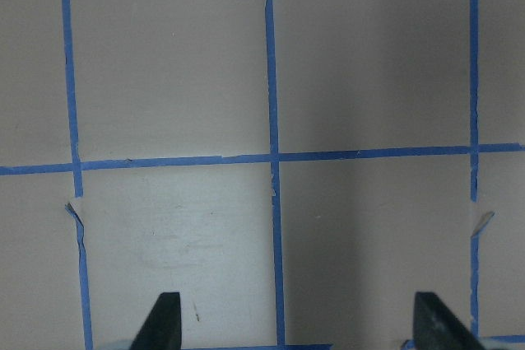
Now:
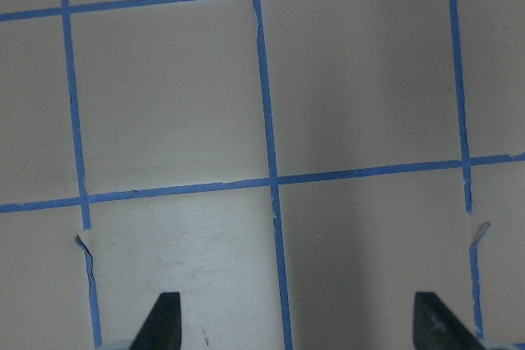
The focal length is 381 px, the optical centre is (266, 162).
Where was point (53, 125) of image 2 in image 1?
[46, 87]
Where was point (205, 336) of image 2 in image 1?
[196, 312]
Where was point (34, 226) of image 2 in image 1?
[23, 190]
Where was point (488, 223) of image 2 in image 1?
[492, 213]
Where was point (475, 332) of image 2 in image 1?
[470, 323]
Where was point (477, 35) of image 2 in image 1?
[496, 17]
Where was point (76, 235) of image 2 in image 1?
[68, 203]
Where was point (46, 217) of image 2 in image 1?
[36, 182]
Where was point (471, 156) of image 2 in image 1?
[479, 142]
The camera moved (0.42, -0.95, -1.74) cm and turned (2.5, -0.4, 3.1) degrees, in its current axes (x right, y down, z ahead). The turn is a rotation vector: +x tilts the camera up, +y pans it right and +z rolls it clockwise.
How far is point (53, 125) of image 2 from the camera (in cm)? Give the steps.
Match in image 1: (46, 87)
Lens distortion: small
Corrected for the turn = (46, 87) rotated by (-2.5, 0.4, -3.1) degrees = (48, 116)
Parallax in y = 116 − 125 = -9 px, too small to triangulate
Depth by eye ≈ 47.7 cm
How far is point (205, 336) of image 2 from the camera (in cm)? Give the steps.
Match in image 1: (196, 312)
Lens distortion: small
Corrected for the turn = (196, 312) rotated by (-2.5, 0.4, -3.1) degrees = (206, 335)
Parallax in x = 206 − 205 = 1 px, too small to triangulate
Depth by eye ≈ 48.1 cm
